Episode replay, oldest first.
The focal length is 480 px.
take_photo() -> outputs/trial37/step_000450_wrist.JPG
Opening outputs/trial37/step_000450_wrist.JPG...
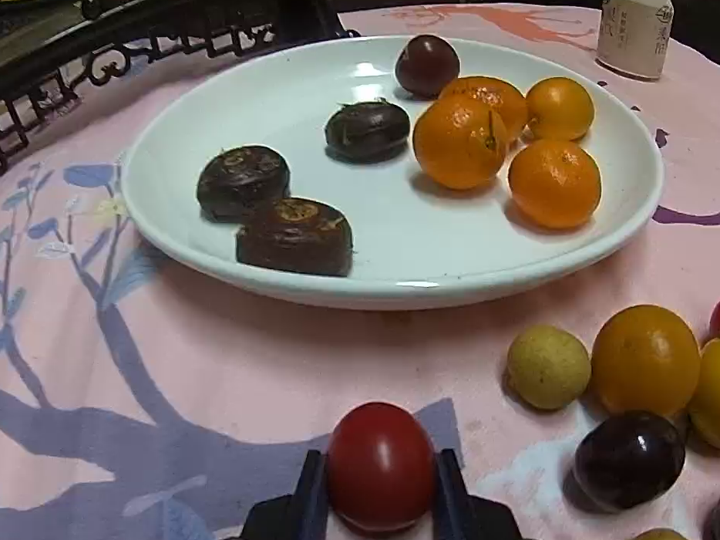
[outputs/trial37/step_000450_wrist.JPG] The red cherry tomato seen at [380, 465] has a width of 27 millimeters.
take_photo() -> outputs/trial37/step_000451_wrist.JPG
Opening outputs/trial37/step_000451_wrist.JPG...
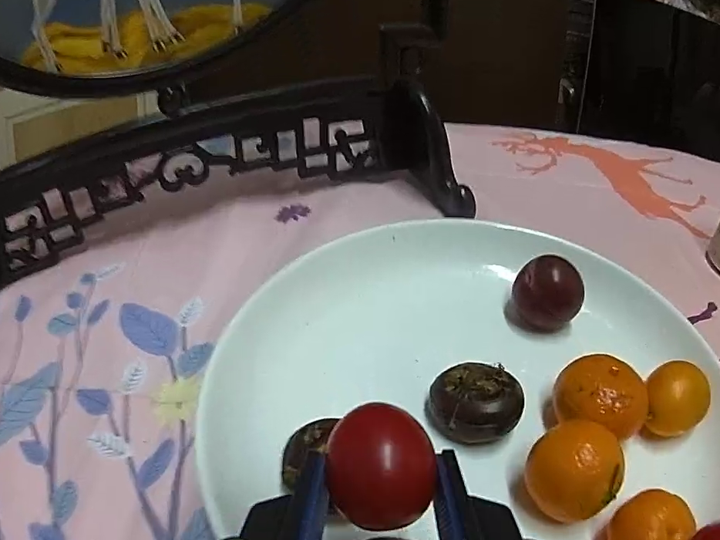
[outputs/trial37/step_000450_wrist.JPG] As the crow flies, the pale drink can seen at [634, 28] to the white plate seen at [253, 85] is 313 millimeters.
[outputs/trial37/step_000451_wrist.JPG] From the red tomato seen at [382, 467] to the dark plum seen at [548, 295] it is 165 millimeters.
